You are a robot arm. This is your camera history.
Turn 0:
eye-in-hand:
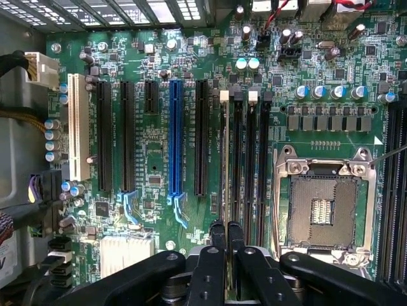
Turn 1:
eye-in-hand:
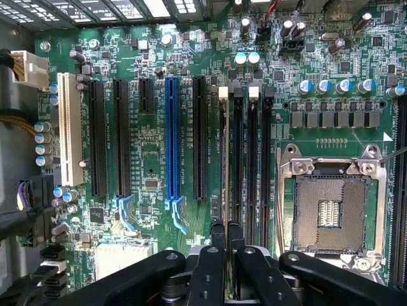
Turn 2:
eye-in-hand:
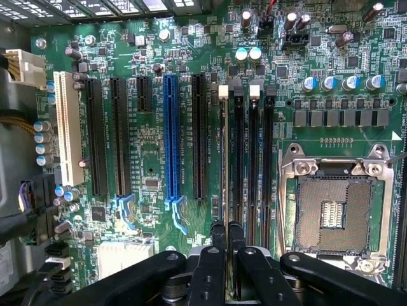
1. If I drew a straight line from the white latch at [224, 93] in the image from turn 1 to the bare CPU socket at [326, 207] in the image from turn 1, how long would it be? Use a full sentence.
Measured point to point, the white latch at [224, 93] in the image from turn 1 and the bare CPU socket at [326, 207] in the image from turn 1 are 11.1 cm apart.
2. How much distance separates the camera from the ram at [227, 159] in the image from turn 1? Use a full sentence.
From the lens, the ram at [227, 159] in the image from turn 1 is about 18.5 cm away.
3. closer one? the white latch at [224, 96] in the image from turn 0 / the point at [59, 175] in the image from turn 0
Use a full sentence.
Of the white latch at [224, 96] in the image from turn 0 and the point at [59, 175] in the image from turn 0, the shallower in depth is the white latch at [224, 96] in the image from turn 0.
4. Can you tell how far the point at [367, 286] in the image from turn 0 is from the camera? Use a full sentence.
The scene depth at the point at [367, 286] in the image from turn 0 is 8.1 cm.
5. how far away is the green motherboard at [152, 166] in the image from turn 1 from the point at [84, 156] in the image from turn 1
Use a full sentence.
distance from the point at [84, 156] in the image from turn 1 to the green motherboard at [152, 166] in the image from turn 1 is roughly 5.7 cm
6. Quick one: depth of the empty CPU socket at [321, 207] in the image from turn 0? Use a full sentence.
The empty CPU socket at [321, 207] in the image from turn 0 appears at a camera distance of 19.4 cm.
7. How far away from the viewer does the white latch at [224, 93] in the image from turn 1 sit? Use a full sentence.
From where the picture was taken, the white latch at [224, 93] in the image from turn 1 is about 17.0 cm away.
